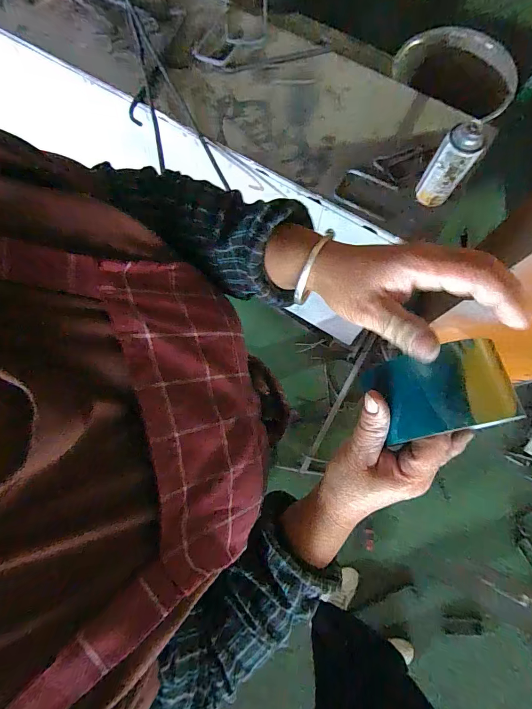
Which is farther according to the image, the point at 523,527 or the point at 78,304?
the point at 523,527

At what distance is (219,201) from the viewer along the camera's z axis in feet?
1.076

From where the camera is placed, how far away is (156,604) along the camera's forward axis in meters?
0.207

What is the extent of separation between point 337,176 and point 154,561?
0.701 meters

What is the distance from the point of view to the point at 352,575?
1.182 metres

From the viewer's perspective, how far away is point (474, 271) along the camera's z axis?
0.226 m

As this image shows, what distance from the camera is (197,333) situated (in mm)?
285

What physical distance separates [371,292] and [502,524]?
1.375 m

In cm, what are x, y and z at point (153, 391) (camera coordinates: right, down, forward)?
(-7.9, 2.6, 24.7)

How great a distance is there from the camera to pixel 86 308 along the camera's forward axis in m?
0.232

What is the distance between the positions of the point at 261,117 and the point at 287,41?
0.654ft

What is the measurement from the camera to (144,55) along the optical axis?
741 mm

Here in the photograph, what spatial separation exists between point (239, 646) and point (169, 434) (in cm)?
19.1

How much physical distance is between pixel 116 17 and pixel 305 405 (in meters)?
1.187

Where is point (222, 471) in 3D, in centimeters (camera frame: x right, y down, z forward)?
(-3.3, 8.9, 26.6)

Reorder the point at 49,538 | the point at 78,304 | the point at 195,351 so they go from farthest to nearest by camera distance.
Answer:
the point at 195,351
the point at 78,304
the point at 49,538

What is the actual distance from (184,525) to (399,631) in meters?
1.392

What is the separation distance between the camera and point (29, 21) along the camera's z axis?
0.790 metres

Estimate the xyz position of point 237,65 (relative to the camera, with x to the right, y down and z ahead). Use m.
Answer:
(-0.059, -0.603, 0.738)

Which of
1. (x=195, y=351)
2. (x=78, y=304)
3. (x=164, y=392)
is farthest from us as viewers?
(x=195, y=351)

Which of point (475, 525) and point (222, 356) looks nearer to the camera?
point (222, 356)

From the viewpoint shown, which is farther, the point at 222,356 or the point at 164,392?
the point at 222,356

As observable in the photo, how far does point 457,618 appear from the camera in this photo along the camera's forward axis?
121.1cm
